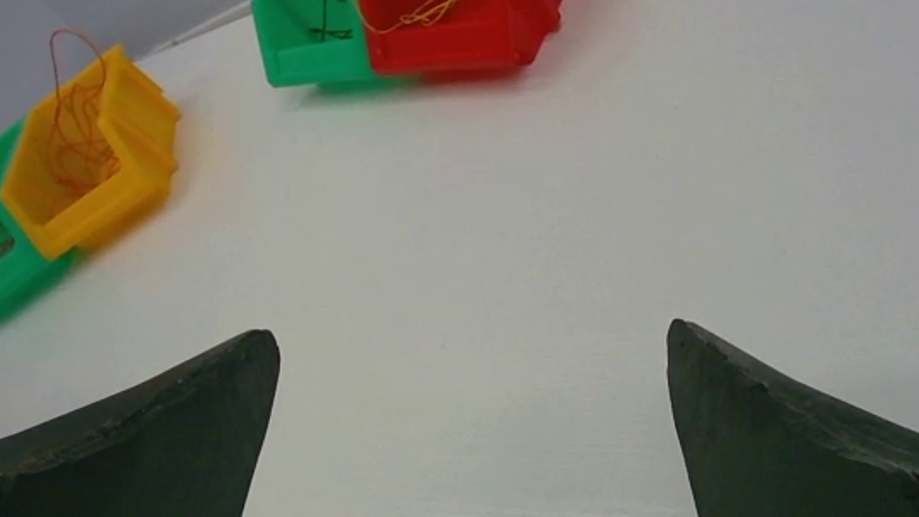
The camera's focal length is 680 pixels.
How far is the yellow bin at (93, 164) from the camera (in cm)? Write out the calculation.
True span ≈ 17.2 cm
Edge pixels: (14, 218), (167, 102)
Span in the image = sqrt((167 - 14)^2 + (218 - 102)^2) = 192 px
Depth = focal length * true span / span in the image = 680 * 17.2 / 192 = 60.9 cm
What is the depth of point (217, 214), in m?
0.528
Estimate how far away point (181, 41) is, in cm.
84.3
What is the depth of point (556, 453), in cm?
28.2
